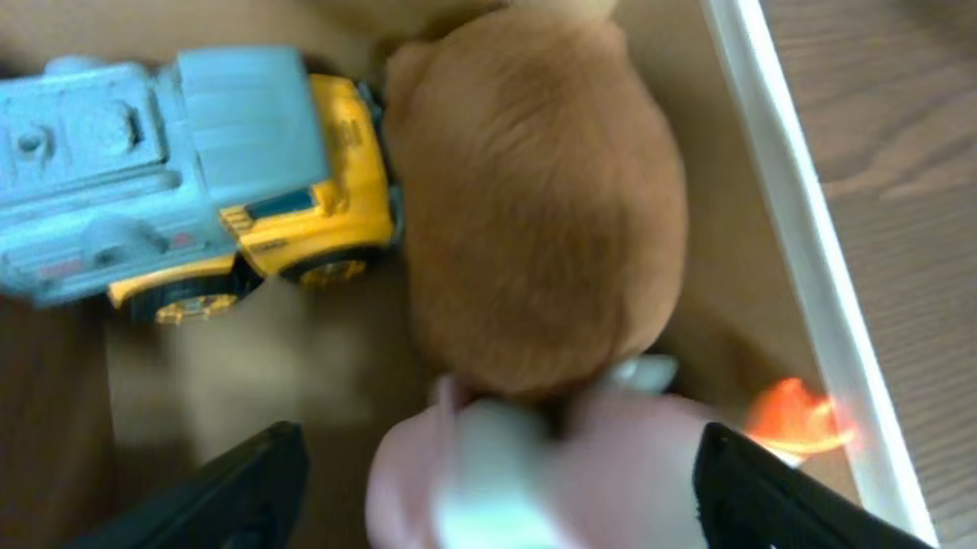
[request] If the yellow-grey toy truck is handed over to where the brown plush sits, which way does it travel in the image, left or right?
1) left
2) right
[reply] 2
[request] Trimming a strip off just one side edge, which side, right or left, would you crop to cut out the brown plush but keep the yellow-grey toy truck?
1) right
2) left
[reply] 1
